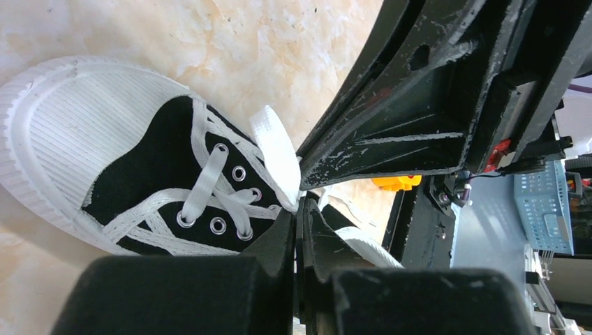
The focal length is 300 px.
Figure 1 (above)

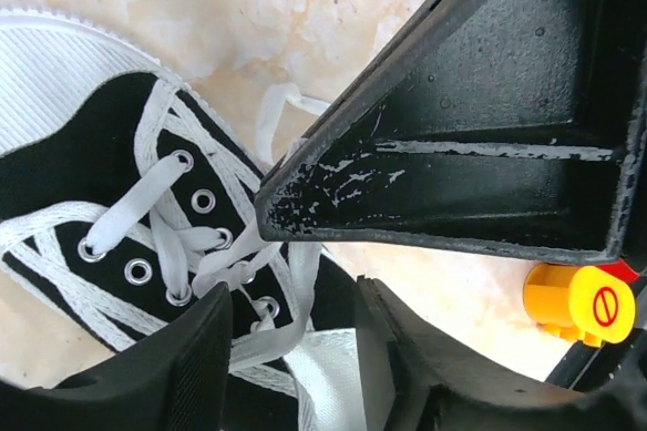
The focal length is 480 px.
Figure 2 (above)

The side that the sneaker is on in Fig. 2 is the left.
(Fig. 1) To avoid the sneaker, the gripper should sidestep right.
